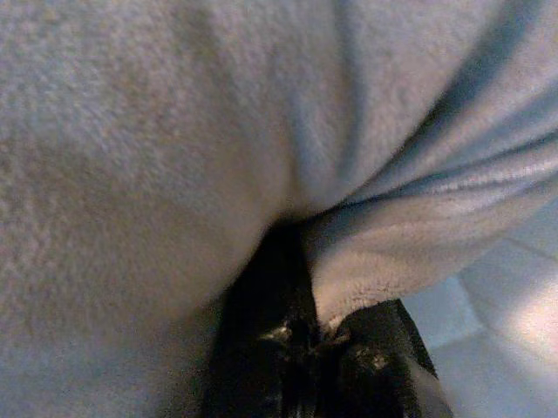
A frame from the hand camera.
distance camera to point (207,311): 0.06 m
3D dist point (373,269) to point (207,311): 0.03 m
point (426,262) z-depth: 0.07 m
